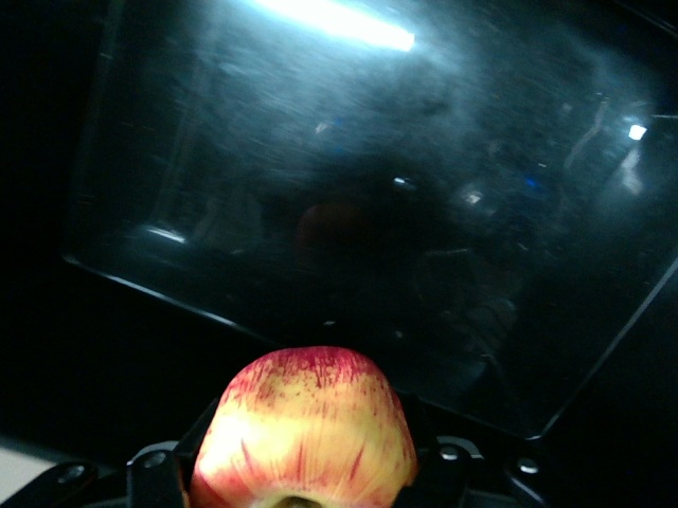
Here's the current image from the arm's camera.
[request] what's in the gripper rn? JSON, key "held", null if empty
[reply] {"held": "red and yellow apple"}
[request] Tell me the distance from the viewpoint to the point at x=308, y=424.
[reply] 10.7 centimeters.
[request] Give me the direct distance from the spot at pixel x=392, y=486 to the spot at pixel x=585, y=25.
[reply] 19.6 centimeters.
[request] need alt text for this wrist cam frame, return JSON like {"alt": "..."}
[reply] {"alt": "A red and yellow apple at the bottom of the frame between black gripper fingers, with a dark, shiny, reflective surface beyond it."}
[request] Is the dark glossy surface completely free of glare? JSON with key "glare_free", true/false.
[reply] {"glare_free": false}
